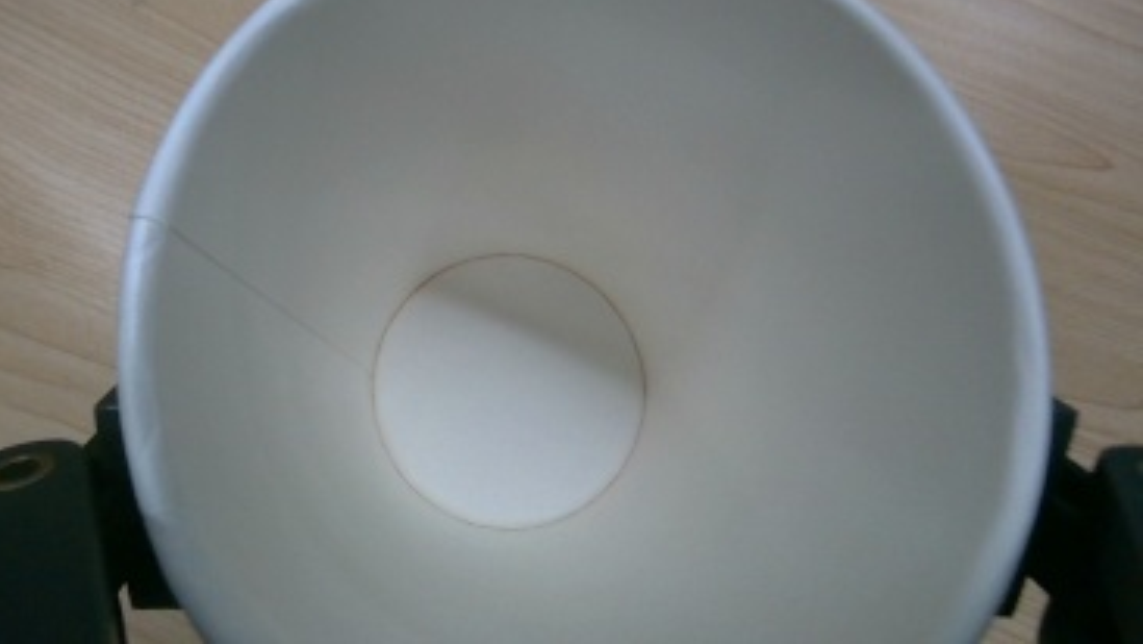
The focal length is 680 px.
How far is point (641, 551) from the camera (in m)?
0.098
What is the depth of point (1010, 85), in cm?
19.8
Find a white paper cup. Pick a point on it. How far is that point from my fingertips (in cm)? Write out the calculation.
Where the fingertips would meet: at (532, 320), depth ≈ 11.2 cm
White paper cup: at (569, 301), depth ≈ 15.2 cm
Forward = object depth - fingertip depth = 15.2 - 11.2 = 4.0 cm
Right of the fingertips ≈ 1.2 cm
Down from the fingertips ≈ -0.1 cm
Straight-line distance = sqrt(forward^2 + right^2 + down^2) = sqrt(4.0^2 + 1.2^2 + (-0.1)^2) = 4.2 cm
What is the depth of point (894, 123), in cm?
7.7
